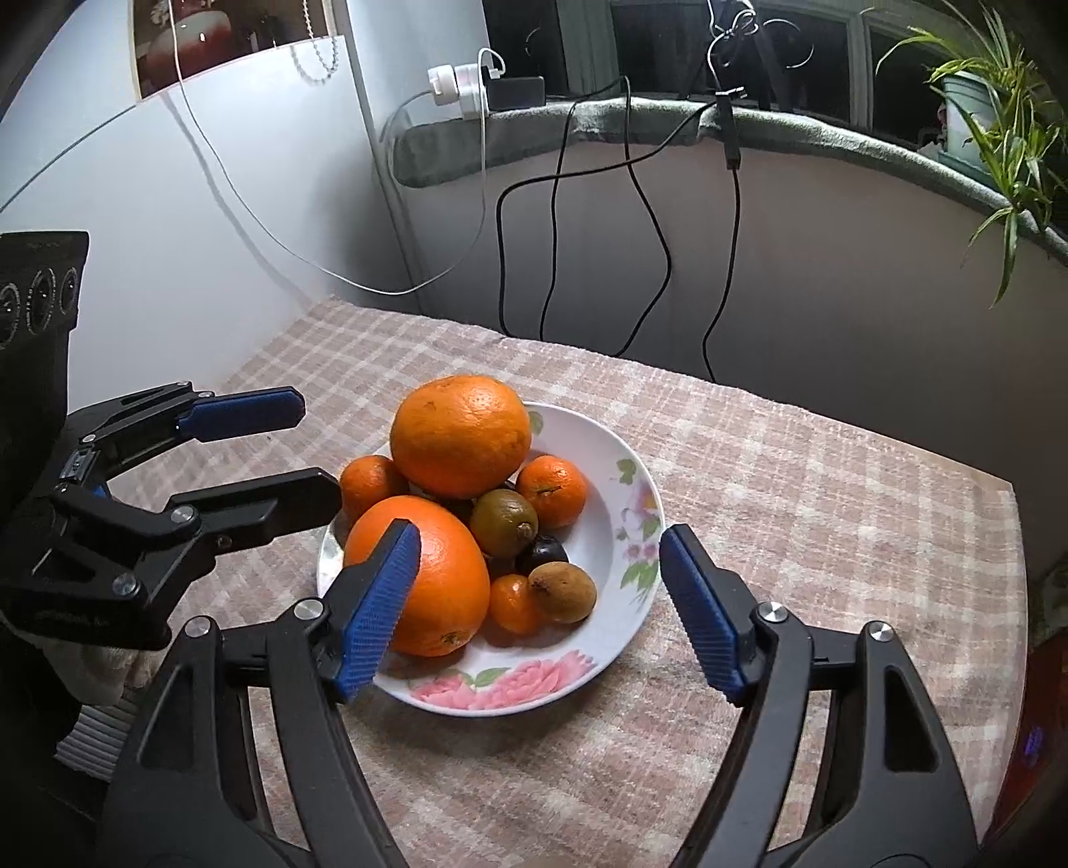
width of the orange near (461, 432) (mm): 69
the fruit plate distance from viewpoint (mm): 151
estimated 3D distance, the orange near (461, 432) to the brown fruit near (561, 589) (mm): 80
